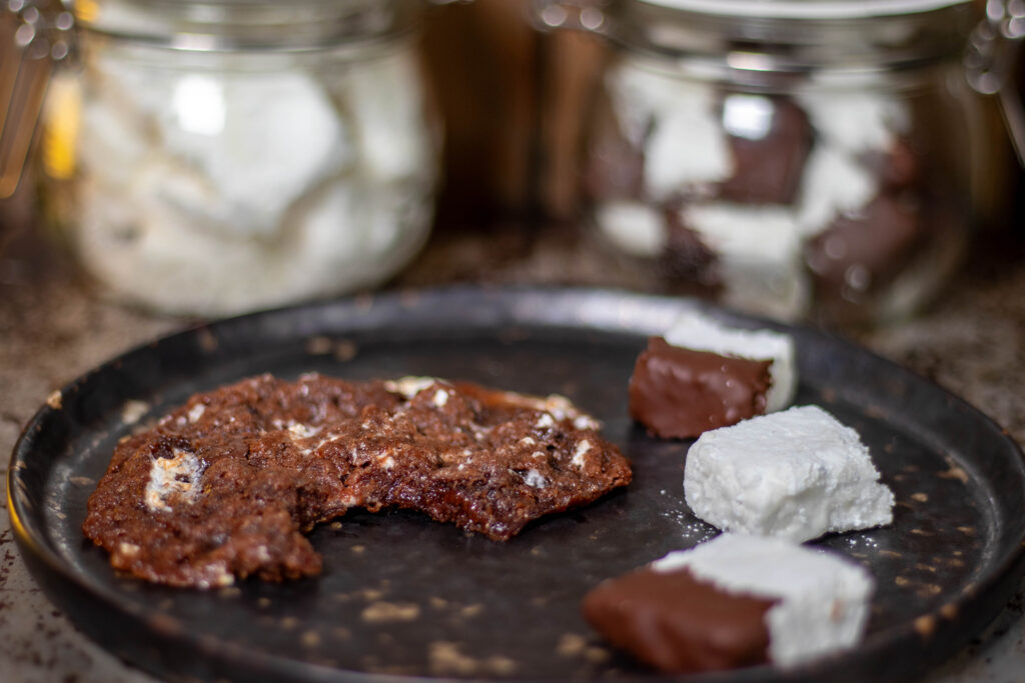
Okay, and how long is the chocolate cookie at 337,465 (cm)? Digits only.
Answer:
10.3
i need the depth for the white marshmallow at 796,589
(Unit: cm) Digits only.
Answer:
27.3
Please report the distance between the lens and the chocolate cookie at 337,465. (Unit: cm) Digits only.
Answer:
32.9
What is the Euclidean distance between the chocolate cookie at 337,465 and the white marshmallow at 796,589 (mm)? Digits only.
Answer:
99
